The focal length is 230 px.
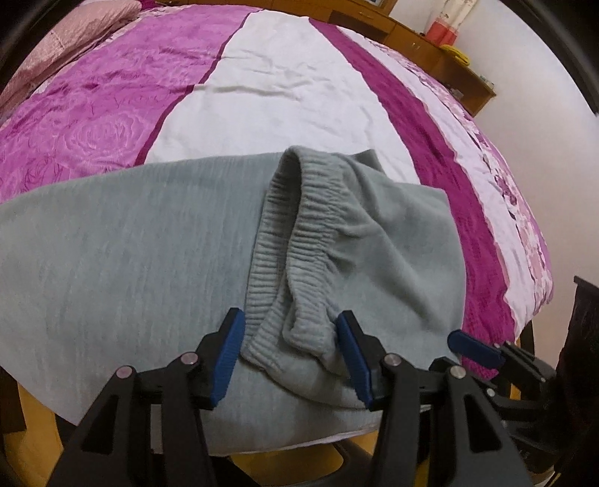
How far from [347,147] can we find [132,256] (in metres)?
0.217

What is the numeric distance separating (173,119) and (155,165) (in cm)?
7.8

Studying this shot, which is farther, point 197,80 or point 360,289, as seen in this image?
point 197,80

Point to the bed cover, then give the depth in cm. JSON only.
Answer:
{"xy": [281, 94], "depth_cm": 23.7}

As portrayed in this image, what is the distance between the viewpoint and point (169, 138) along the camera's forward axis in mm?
156

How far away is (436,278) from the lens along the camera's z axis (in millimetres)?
147

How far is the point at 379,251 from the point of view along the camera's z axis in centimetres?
13.2

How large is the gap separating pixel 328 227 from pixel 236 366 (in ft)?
0.290

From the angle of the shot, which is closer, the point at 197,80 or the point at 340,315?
the point at 340,315

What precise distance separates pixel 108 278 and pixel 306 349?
11.5cm

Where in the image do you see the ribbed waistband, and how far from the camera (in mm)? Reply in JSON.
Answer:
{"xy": [300, 225], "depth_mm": 119}

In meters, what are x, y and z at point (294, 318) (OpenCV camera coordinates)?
(0.002, 0.031, 0.111)

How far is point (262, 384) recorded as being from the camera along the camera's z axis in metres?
0.106

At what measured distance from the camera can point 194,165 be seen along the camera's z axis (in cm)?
13.9

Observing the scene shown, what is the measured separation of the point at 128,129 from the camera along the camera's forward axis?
0.151 meters

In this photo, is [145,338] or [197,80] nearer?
[145,338]

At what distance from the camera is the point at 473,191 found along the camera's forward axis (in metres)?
0.286

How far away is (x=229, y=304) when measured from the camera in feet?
0.389

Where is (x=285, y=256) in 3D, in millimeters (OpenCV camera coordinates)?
(-2, 0, 128)
